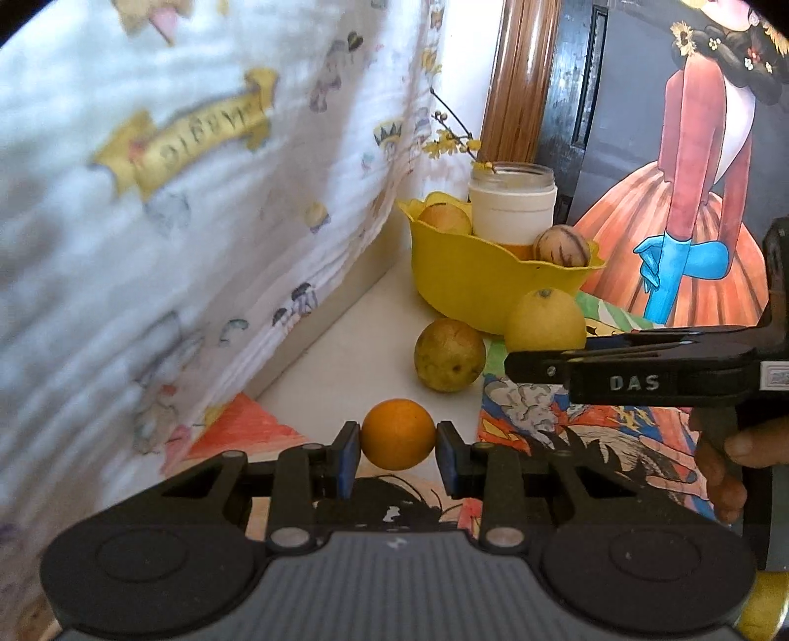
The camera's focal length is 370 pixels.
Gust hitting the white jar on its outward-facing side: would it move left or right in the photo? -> Left
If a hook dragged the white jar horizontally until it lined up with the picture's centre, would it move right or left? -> Left
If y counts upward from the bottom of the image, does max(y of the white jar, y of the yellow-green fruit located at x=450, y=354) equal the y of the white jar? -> Yes
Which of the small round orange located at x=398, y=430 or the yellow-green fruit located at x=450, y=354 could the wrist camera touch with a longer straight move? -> The yellow-green fruit
